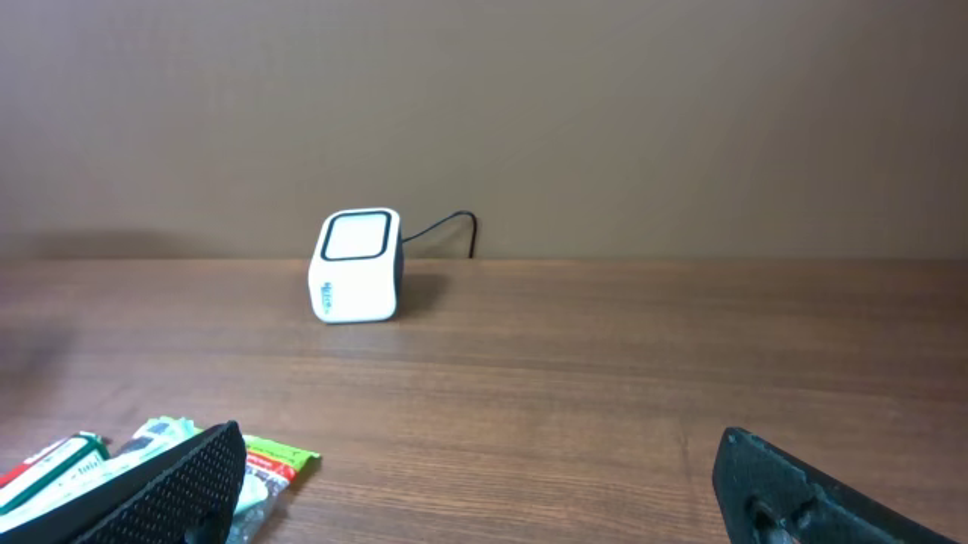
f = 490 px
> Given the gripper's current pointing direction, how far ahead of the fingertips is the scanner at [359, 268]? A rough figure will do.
38 centimetres
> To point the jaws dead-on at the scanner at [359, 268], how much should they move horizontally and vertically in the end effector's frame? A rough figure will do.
12 centimetres to the left, then 13 centimetres down
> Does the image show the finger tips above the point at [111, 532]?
yes
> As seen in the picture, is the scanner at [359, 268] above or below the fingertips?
above
